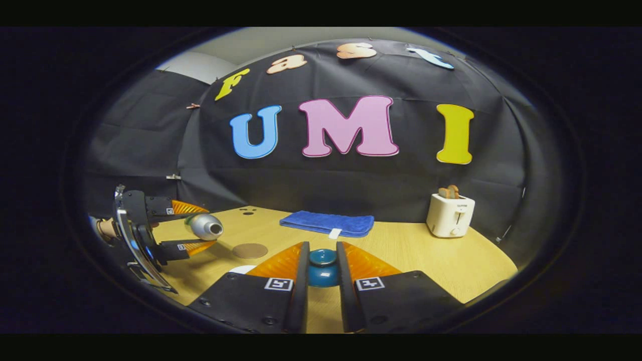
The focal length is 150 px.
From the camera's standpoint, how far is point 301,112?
0.501 m

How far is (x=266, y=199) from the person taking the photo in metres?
0.755

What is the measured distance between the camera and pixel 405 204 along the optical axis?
0.495 metres

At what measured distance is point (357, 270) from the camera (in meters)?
0.087

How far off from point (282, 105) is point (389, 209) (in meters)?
0.644

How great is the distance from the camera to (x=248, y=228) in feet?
1.728

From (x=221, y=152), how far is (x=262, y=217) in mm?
514

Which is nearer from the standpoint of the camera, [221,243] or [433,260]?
[433,260]

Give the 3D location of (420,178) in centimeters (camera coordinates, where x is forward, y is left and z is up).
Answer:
(43.5, -33.9, 5.6)

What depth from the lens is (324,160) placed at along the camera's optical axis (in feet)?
1.827

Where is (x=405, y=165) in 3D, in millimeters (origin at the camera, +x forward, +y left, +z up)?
(443, -280, 104)

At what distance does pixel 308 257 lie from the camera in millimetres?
116

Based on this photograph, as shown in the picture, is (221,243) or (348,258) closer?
(348,258)

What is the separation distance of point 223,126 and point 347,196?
81.3cm

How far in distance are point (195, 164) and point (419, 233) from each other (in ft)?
3.692

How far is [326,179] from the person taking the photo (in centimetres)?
58.6

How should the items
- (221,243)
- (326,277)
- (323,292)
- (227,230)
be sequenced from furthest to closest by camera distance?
1. (227,230)
2. (221,243)
3. (323,292)
4. (326,277)

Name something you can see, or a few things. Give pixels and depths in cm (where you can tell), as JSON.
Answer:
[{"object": "teacup lid", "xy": [323, 271], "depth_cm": 10.8}, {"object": "folded blue towel", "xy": [325, 223], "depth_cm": 54.6}, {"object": "white toaster", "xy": [450, 215]}]
